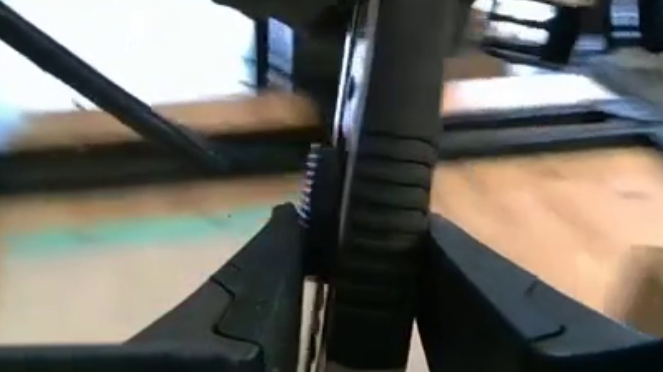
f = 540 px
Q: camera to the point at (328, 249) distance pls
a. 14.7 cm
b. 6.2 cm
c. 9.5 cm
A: c.
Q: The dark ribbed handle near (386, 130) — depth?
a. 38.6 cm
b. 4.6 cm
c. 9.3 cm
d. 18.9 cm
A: c.
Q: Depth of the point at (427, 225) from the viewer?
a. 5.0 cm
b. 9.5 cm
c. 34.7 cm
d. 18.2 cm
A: b.
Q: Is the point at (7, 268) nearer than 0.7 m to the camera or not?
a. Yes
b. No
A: a.
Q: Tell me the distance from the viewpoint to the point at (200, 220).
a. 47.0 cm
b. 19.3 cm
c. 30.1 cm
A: a.
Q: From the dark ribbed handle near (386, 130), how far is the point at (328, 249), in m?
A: 0.023 m
